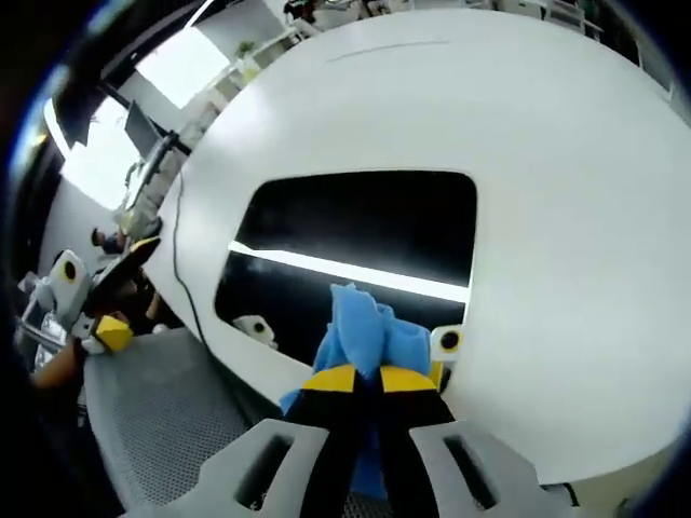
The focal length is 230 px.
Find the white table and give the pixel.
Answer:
(561, 193)

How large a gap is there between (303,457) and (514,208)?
17.5 cm

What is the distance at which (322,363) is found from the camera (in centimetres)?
11.7

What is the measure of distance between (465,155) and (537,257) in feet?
0.320

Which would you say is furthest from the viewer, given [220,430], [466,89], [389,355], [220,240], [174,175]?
[174,175]

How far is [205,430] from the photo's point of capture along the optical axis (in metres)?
0.124

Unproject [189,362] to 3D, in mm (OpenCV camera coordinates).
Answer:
(-194, 113, 193)

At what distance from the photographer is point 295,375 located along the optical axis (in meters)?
0.151

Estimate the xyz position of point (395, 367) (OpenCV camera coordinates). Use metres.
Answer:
(0.018, 0.049, 0.100)

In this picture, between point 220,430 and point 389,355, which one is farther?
point 220,430

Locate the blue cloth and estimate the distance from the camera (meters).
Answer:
(362, 334), 0.108 meters

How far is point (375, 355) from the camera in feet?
0.335

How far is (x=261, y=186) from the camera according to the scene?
9.41 inches

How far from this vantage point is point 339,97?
0.258 meters

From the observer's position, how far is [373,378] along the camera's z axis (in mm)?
96

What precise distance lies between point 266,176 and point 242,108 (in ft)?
1.405

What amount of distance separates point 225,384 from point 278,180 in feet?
0.730

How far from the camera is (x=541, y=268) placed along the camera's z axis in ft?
0.360
